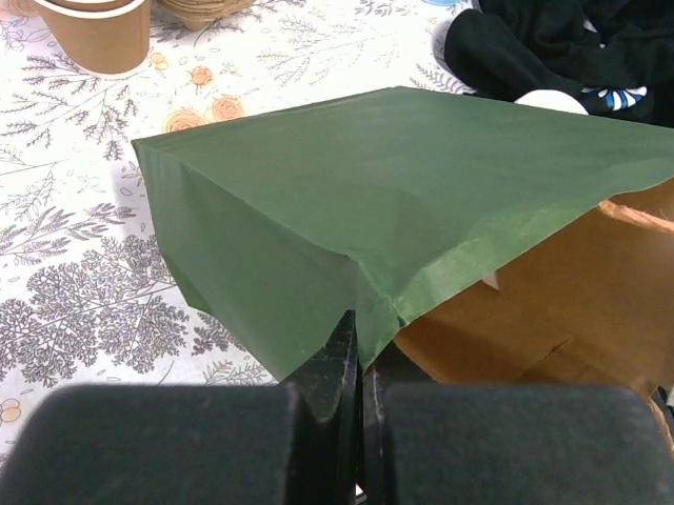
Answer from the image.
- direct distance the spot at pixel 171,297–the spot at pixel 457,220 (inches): 12
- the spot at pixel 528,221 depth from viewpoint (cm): 12
